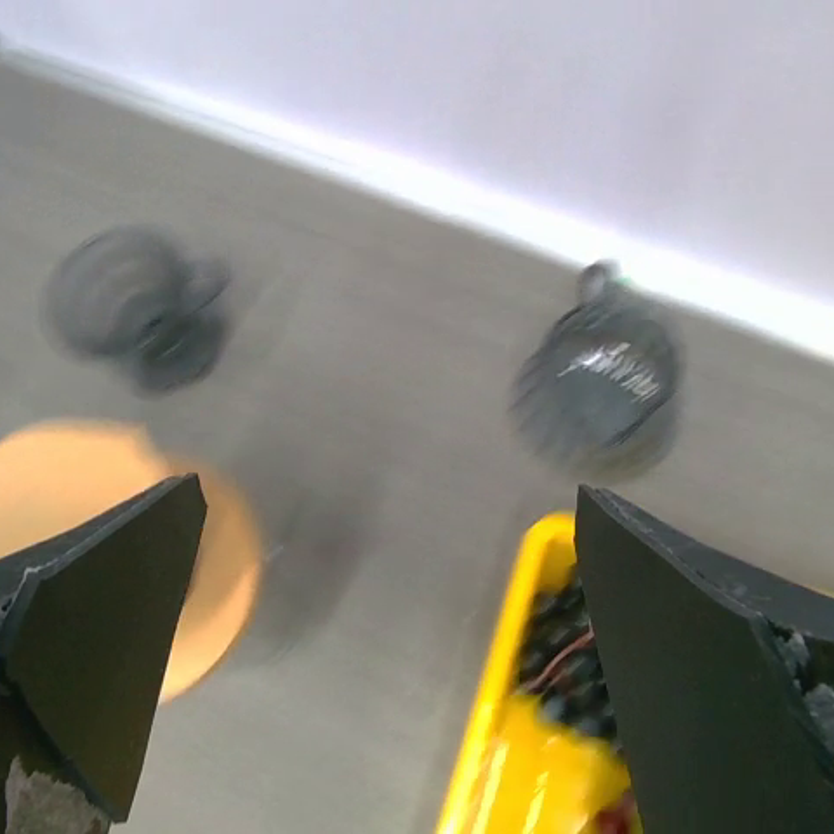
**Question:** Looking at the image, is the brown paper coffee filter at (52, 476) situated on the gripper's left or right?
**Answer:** Left

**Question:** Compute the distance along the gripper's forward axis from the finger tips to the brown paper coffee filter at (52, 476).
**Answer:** Approx. 7.6 cm

